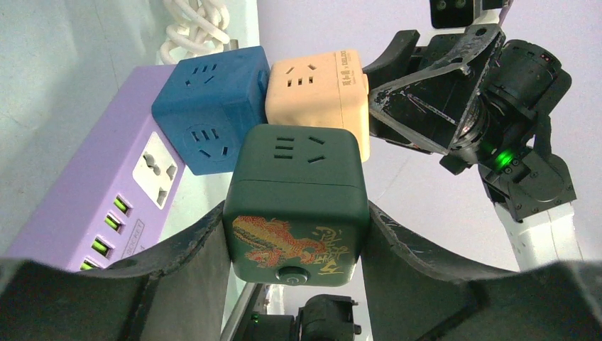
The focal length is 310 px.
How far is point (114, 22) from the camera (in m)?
0.187
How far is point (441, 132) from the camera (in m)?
0.225
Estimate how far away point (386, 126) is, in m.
0.264
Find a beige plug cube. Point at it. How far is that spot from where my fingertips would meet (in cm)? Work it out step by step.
Where the fingertips would meet: at (298, 207), depth ≈ 14.9 cm
Beige plug cube: at (316, 97), depth ≈ 17.1 cm
Ahead = object depth − fingertip depth = 17.1 − 14.9 = 2.2 cm
Right of the fingertips ≈ 1.0 cm
Down from the fingertips ≈ -5.9 cm
Distance = √(ahead² + right² + down²) = √(2.2² + 1.0² + (-5.9)²) = 6.4 cm
